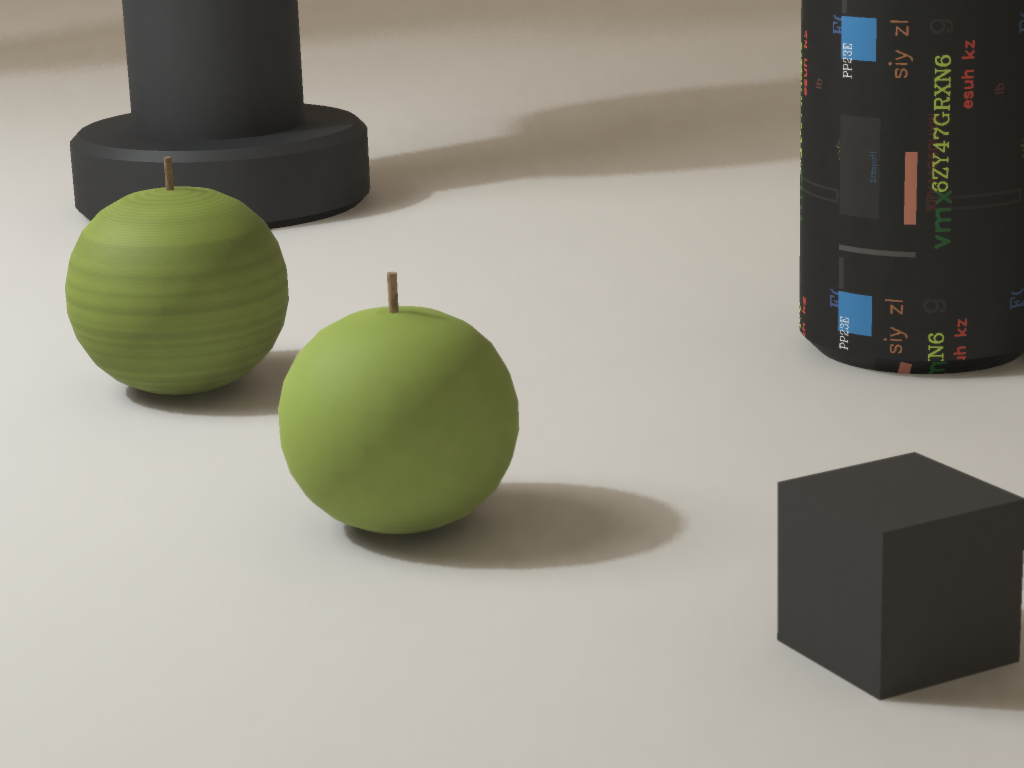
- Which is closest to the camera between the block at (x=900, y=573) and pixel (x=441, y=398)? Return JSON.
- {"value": "block at (x=900, y=573)"}
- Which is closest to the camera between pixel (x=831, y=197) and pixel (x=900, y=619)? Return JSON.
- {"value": "pixel (x=900, y=619)"}
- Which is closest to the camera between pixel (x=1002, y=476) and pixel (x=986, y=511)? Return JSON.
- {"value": "pixel (x=986, y=511)"}
